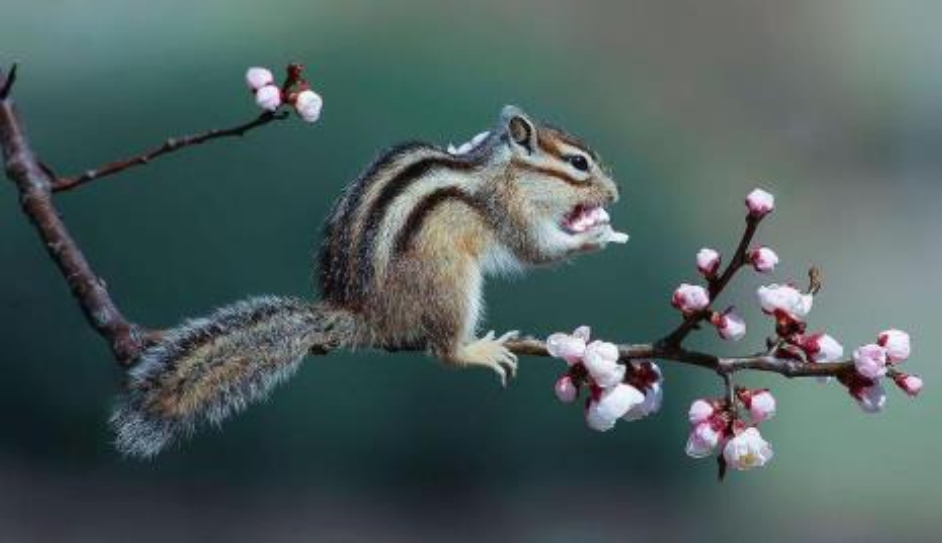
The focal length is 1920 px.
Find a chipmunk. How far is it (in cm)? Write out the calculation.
Location: (387, 276)
Edge pixels: (116, 426), (594, 159)
Size in the image = √((594 − 116)² + (426 − 159)²) = 548 px
Actual size ≈ 17.5 cm
Depth = focal length × actual size / size in the image = 1920 × 17.5 / 548 = 61.3 cm
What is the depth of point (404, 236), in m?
0.61
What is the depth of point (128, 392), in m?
0.54
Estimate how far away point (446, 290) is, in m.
0.61
